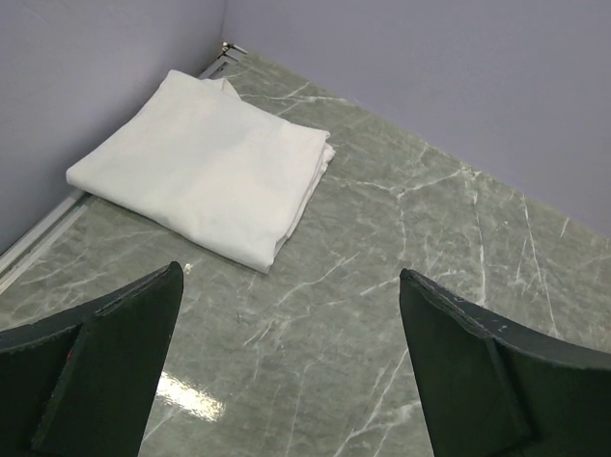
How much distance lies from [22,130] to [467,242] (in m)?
0.542

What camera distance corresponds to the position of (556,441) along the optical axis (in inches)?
2.36

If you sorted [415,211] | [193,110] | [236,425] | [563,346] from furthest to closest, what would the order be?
1. [415,211]
2. [193,110]
3. [236,425]
4. [563,346]

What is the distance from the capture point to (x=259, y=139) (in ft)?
1.595

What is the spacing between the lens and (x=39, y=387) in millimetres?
70

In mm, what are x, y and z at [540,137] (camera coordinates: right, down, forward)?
(365, -142, 584)

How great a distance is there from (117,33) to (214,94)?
142mm

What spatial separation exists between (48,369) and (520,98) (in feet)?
2.113

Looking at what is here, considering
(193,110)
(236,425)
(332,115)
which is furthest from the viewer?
(332,115)

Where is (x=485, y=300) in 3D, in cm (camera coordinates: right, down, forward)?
(23.7, 9.5, 49.5)

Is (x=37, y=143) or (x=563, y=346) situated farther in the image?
(x=37, y=143)

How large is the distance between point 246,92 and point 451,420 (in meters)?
0.560

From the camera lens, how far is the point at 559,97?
0.535 m

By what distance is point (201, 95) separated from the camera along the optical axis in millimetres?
503

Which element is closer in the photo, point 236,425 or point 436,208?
point 236,425

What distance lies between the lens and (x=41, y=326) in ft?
0.281

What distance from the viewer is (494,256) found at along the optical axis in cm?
54.5

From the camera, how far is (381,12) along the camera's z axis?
536 millimetres

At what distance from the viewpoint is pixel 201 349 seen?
0.355 m

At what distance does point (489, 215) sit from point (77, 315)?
24.02 inches

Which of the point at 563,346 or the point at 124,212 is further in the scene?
the point at 124,212

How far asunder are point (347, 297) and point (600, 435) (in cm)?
38.4

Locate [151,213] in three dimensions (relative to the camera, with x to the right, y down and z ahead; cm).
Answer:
(-16.2, -1.6, 39.6)
